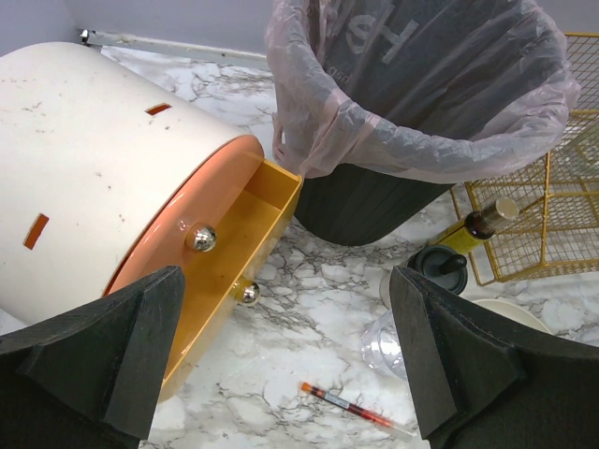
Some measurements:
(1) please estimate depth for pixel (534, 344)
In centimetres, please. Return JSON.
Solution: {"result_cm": 6.9}
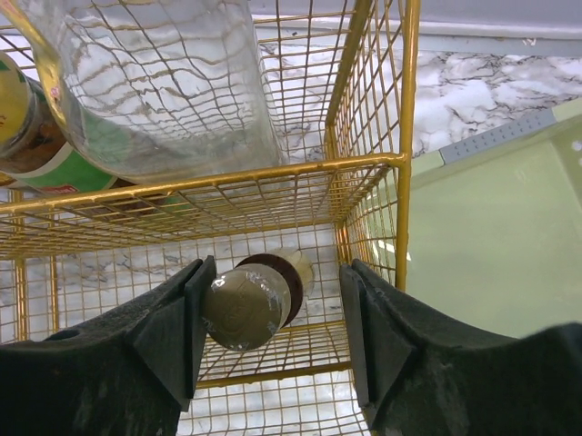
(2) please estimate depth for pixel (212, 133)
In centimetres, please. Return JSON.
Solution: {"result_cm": 9.9}
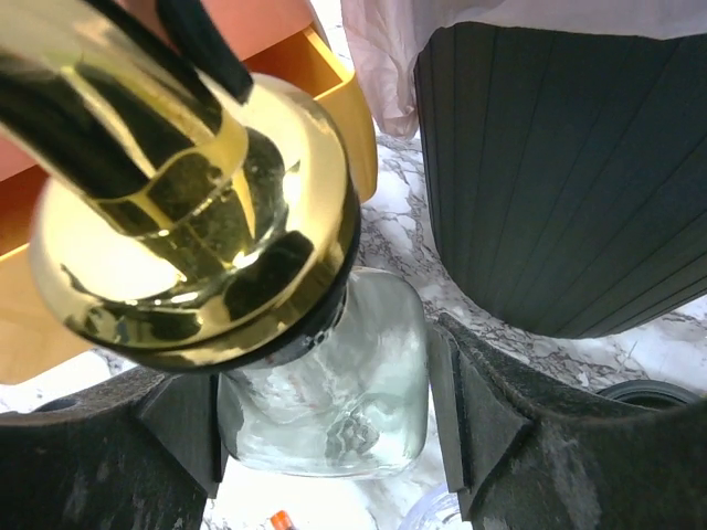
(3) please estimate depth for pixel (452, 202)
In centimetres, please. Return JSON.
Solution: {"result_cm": 21.9}
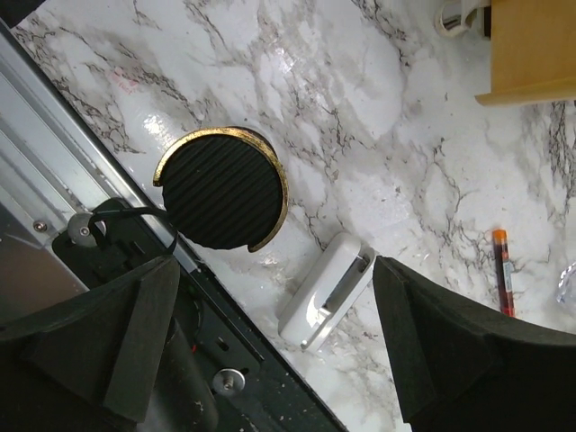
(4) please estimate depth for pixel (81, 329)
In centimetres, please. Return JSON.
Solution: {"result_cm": 8.0}
